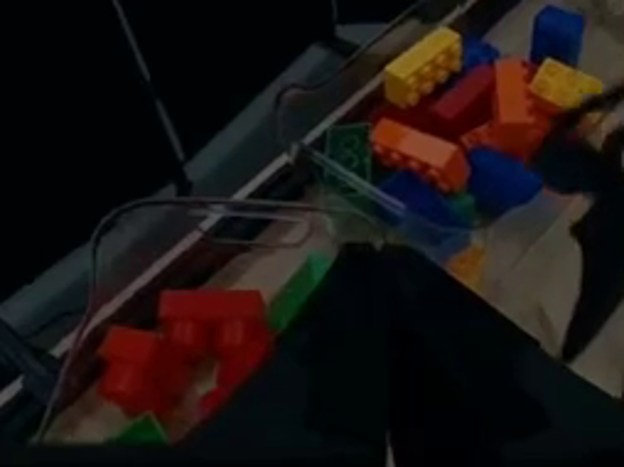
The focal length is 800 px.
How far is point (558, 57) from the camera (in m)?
0.595
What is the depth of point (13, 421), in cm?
48.4
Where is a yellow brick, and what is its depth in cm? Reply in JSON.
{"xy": [418, 70], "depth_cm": 58.5}
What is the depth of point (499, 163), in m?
0.550
